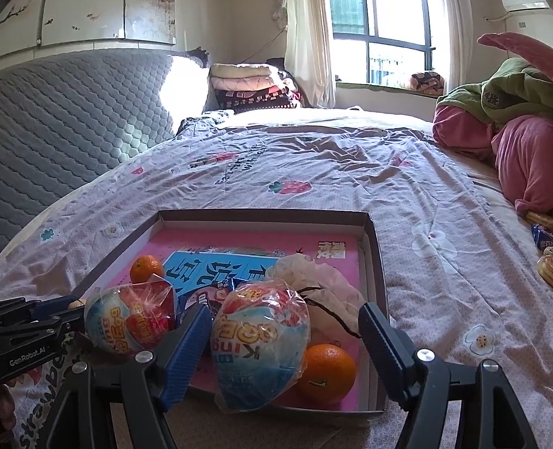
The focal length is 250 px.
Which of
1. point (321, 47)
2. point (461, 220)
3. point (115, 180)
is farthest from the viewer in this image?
point (321, 47)

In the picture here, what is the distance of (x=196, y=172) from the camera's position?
53.0cm

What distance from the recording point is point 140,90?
929 mm

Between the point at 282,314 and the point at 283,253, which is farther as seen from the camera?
the point at 283,253

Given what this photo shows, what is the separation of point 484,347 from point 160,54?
66.65 inches

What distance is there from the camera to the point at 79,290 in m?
0.203

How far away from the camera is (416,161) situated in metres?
0.498

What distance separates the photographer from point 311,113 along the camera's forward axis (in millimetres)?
1282

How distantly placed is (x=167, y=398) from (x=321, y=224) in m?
0.257

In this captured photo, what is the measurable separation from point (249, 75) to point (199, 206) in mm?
1626

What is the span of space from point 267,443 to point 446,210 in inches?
15.30

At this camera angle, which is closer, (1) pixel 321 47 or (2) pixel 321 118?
(2) pixel 321 118

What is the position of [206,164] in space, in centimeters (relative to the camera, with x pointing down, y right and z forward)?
(-14.9, -17.3, 57.9)

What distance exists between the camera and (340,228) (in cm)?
28.5

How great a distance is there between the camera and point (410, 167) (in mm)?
476

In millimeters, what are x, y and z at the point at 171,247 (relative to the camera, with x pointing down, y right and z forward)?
(29, -141, 307)

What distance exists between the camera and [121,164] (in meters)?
0.738

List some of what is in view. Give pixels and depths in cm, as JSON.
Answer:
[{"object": "wrapped snack bag", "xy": [259, 342], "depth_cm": 9.8}]
